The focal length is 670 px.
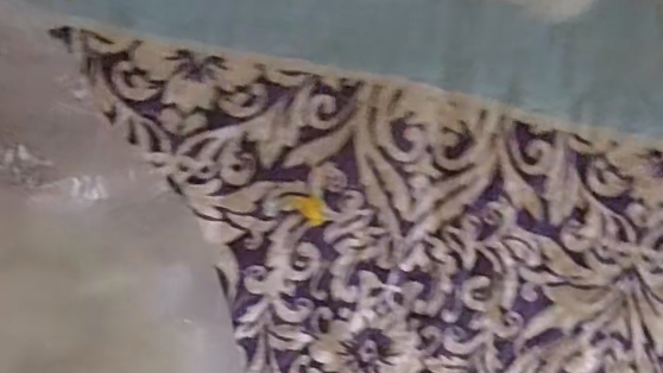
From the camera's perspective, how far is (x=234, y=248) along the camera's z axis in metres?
0.412

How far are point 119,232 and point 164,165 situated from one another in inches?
2.66

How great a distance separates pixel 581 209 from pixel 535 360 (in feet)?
0.326

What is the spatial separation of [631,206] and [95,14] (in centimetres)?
33.6

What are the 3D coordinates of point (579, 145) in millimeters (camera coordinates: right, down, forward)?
(153, -25, 403)

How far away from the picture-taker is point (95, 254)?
339 mm

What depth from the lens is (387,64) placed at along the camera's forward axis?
40.7 cm

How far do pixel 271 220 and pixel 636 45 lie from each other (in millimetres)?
240

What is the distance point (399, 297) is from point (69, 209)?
197mm

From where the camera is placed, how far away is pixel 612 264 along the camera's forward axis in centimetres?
40.6

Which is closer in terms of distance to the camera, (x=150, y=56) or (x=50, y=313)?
(x=50, y=313)

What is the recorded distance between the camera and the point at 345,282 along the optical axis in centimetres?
40.9

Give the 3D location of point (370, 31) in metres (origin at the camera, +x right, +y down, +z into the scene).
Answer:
(0.024, -0.091, 0.405)

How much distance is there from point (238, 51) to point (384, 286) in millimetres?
165

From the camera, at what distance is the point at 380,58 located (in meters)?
0.407

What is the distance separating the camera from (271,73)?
1.314 ft

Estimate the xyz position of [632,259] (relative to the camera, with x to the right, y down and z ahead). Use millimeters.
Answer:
(190, 46, 407)

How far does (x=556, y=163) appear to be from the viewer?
40.2 centimetres

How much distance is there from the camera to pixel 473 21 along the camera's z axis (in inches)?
15.42

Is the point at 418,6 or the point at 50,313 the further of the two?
the point at 418,6

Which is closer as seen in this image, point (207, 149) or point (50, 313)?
point (50, 313)
